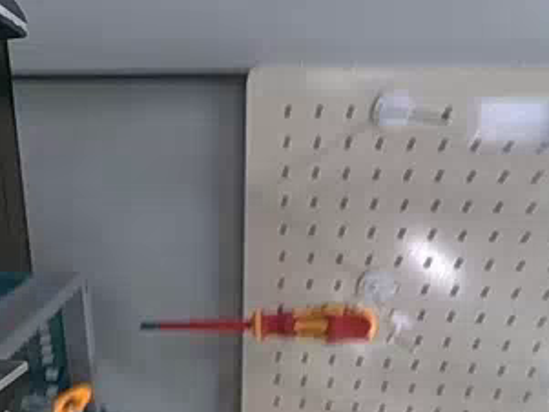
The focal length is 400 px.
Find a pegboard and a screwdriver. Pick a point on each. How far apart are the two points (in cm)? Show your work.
Pegboard: at (424, 199), depth: about 37.9 cm
Screwdriver: at (305, 323), depth: about 33.3 cm
Offset in the image plane: about 16.2 cm
Depth offset = 37.9 - 33.3 = 4.6 cm
Total distance = sqrt(offset in the image plane^2 + depth offset^2) = sqrt(16.2^2 + 4.6^2) = 16.8 cm
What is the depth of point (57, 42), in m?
0.409
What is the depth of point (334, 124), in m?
0.373
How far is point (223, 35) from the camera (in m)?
0.390
